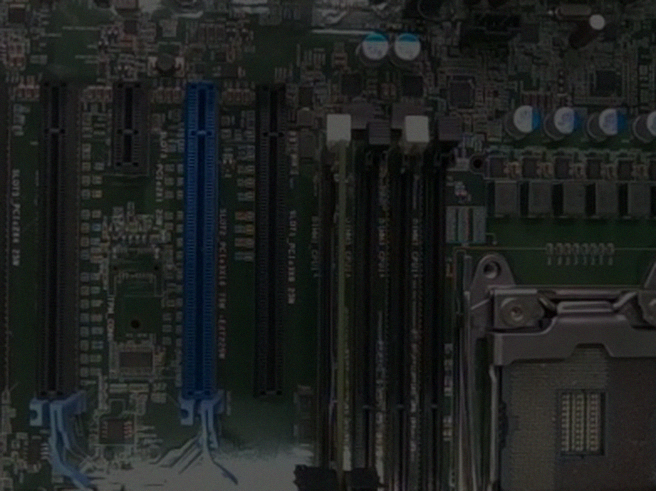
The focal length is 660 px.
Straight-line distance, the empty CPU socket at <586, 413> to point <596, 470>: 2 centimetres.
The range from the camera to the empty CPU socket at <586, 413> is 21 centimetres.
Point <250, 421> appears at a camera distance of 20 centimetres.
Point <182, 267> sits 20 centimetres from the camera.
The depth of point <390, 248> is 20 centimetres.
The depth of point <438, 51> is 20 centimetres.
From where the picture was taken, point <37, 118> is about 19 centimetres away.
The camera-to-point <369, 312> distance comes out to 20 centimetres.
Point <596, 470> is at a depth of 21 centimetres.
